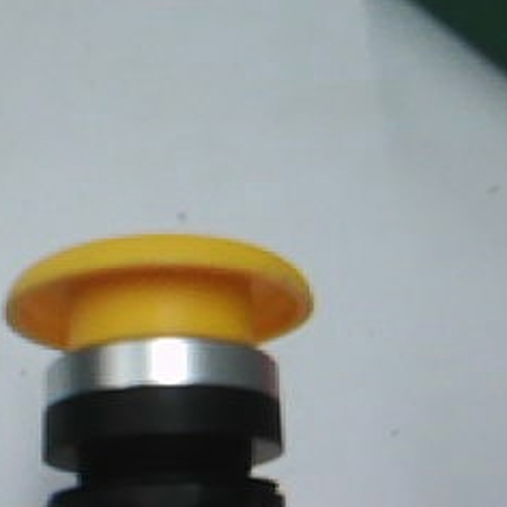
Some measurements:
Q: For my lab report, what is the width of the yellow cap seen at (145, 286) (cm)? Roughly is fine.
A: 1
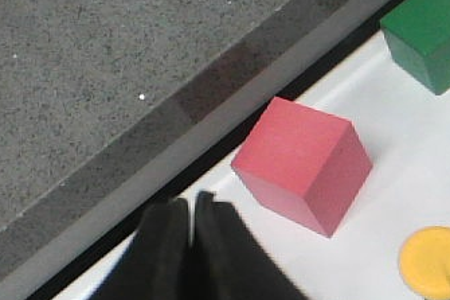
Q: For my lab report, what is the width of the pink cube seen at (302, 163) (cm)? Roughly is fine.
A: 8
